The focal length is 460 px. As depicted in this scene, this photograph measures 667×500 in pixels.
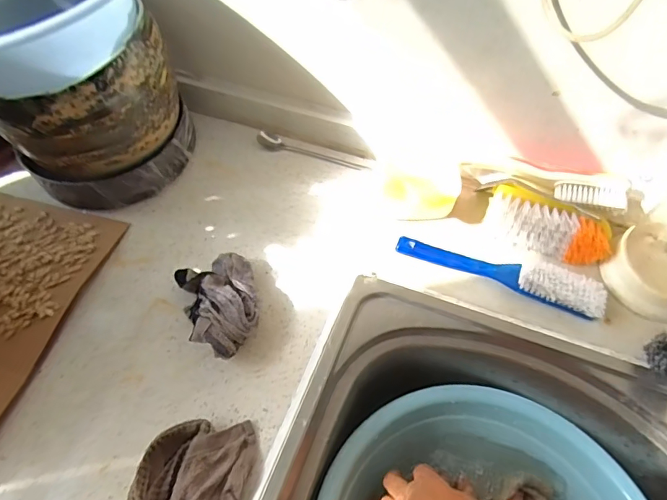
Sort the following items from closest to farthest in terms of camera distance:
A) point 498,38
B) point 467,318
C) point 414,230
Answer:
point 498,38 → point 467,318 → point 414,230

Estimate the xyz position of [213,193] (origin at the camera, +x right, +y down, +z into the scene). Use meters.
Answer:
(-0.156, -0.073, 0.608)

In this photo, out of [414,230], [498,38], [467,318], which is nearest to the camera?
[498,38]

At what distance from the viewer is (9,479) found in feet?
1.442

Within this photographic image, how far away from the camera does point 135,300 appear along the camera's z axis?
529mm

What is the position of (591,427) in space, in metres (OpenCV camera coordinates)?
(0.286, 0.196, 0.499)

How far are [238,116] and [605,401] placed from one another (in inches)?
22.77

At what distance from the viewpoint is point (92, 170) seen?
1.815ft

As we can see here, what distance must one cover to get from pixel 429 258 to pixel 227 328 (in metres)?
0.242

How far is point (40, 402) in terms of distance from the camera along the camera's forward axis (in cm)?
47.7

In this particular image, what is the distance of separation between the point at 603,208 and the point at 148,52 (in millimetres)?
535

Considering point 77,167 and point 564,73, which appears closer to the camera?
point 564,73

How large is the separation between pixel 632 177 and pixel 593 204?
0.065 meters

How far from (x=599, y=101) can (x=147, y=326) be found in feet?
1.772

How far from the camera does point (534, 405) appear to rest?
53.8 cm

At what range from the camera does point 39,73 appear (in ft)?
1.472

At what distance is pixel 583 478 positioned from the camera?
509 mm

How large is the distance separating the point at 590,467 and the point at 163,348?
1.599 ft

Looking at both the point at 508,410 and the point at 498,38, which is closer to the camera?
the point at 498,38

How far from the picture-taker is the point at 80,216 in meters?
0.591

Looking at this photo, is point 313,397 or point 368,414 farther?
point 368,414

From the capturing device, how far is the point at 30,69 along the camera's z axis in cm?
44.3

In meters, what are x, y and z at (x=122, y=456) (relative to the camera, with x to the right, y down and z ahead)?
(-0.200, 0.198, 0.444)
